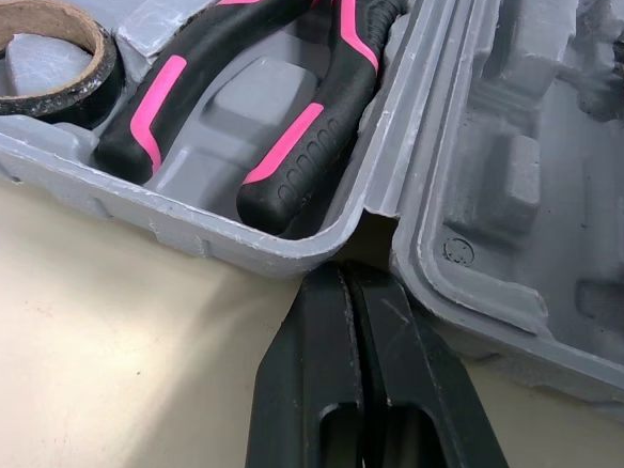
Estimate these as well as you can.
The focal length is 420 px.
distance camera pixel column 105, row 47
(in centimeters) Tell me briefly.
10.1 centimeters, roughly.
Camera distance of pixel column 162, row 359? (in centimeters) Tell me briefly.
Around 9.2 centimeters.
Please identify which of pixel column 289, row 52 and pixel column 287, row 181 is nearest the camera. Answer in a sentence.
Pretty sure it's pixel column 287, row 181.
